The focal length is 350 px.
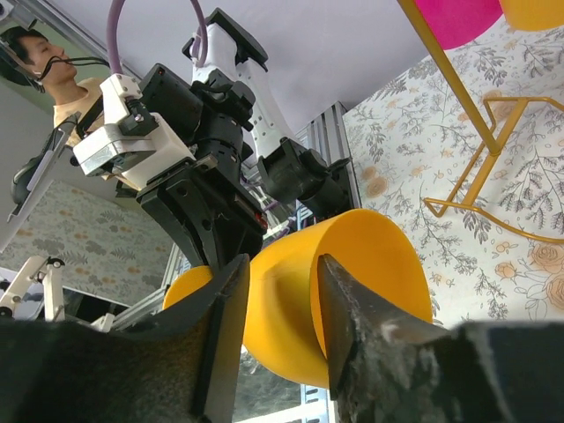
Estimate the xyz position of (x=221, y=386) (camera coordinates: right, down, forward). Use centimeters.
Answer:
(-1.4, 3.9, 7.7)

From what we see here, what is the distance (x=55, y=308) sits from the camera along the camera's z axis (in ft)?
2.60

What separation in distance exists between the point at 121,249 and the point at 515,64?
228.0cm

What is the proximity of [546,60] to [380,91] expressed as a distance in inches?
11.27

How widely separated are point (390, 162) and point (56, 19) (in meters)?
0.67

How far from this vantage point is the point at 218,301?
9.1 centimetres

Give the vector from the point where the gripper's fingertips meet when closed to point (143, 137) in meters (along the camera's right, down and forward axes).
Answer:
(-0.104, -0.076, 0.103)

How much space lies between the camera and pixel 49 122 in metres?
2.26

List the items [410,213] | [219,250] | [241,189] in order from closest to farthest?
[219,250] → [241,189] → [410,213]

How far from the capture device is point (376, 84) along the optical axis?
29.50 inches

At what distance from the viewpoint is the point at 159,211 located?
0.28 m

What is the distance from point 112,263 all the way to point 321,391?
205.4 centimetres

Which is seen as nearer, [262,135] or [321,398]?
[321,398]

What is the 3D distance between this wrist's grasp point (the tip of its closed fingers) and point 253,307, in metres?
0.03

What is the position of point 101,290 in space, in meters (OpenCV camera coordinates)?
(-1.069, 0.436, 1.995)

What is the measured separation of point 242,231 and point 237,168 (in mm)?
69

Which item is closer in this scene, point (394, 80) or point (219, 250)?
point (219, 250)

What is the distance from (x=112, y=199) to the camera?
7.943ft

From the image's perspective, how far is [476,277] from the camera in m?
0.37

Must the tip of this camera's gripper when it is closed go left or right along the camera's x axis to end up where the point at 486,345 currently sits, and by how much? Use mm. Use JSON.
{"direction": "right", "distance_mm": 20}

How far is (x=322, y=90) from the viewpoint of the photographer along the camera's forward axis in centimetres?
76.4

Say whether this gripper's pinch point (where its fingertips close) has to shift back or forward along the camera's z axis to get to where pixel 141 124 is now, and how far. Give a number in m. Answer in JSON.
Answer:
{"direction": "forward", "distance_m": 0.089}

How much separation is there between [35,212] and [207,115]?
2138 millimetres

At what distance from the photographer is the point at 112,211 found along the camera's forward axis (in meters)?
2.37

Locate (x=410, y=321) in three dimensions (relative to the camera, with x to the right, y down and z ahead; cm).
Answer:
(2.7, 2.3, 7.5)

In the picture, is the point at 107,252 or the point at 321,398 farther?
the point at 107,252

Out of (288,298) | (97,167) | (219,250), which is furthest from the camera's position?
(219,250)
